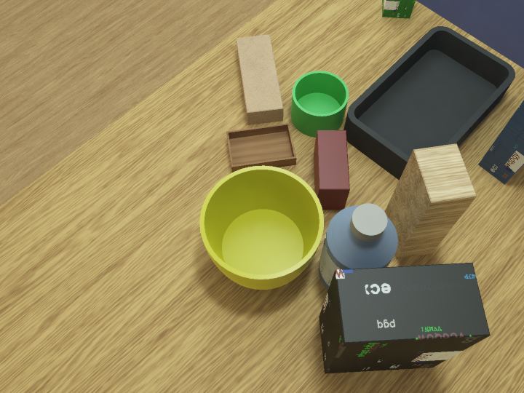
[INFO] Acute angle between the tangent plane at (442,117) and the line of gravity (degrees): 90
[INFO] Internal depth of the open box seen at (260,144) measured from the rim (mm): 14
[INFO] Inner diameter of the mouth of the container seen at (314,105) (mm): 60
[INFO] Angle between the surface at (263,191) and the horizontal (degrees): 80
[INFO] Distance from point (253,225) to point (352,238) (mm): 153
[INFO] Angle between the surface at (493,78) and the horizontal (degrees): 90
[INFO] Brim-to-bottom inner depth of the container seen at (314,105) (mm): 38
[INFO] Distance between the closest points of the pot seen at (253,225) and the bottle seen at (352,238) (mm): 3
